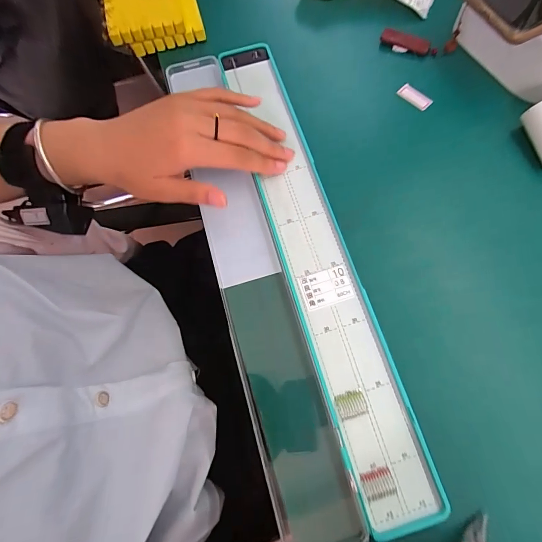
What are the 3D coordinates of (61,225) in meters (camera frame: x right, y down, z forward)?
(-0.197, -0.043, 0.344)

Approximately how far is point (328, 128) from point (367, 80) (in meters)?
0.07

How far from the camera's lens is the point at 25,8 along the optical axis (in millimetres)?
661

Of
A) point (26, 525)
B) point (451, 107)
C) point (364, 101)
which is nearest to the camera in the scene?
point (26, 525)

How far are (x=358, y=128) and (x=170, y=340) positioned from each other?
0.33 meters

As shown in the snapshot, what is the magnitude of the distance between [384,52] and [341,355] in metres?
0.33

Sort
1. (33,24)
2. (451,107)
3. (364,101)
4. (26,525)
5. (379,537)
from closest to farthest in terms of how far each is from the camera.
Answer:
(26,525), (379,537), (451,107), (364,101), (33,24)

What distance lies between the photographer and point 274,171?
1.058 feet

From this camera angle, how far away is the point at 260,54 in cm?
37.5

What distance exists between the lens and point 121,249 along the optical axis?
1.467 ft

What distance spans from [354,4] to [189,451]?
1.655 feet

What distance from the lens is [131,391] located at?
11.80 inches

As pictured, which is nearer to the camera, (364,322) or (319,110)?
(364,322)

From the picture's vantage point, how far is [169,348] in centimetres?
32.9

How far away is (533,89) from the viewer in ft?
1.08

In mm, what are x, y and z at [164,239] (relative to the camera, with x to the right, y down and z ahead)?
(-146, -45, 502)

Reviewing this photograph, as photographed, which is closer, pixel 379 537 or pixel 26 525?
pixel 26 525

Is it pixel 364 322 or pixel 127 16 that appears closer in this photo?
pixel 364 322

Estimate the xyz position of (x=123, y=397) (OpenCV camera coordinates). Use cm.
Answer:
(-11.8, 10.2, 29.5)

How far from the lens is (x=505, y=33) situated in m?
0.30

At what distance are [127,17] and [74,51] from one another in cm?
42.4

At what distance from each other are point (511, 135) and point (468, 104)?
2.18 inches

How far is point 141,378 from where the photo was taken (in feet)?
1.01
